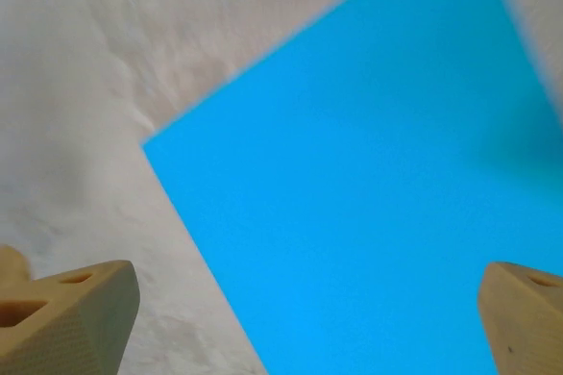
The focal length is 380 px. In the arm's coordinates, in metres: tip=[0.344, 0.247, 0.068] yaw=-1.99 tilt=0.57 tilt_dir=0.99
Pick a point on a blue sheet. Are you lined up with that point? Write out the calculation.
Blue sheet: pixel (389, 156)
Where the gripper would land: (393, 184)
Error right in the picture ≈ -0.003 m
Error up in the picture ≈ 0.011 m
Picture right, in the arm's axes = (cos(yaw), sin(yaw)) = (cos(-1.99), sin(-1.99)) = (-0.407, -0.913)
Picture up, in the arm's axes = (-sin(yaw), cos(yaw)) = (0.913, -0.407)
Move = error right × picture right + error up × picture up = -0.003 × (-0.407, -0.913) + 0.011 × (0.913, -0.407) = (0.011, -0.002) m
New position = tip + move = (0.344, 0.247) + (0.011, -0.002) = (0.355, 0.245) m
Distance to move = √(0.011² + (-0.002)²) = 0.011 m
Lined up (within 0.02 m)? 0.011 < 0.02, so yes
